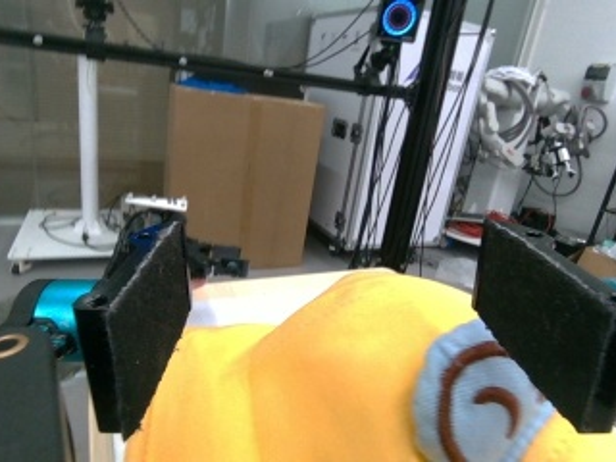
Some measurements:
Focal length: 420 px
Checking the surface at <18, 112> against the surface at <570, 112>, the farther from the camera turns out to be the surface at <570, 112>.
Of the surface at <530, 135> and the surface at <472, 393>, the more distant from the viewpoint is the surface at <530, 135>.
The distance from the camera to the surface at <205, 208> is 2.0m.
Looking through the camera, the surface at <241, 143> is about 1.9m away.
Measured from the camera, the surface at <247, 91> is 2.1m away.
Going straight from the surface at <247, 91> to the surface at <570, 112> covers 2.5m.
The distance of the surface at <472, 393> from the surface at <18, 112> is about 2.6m.
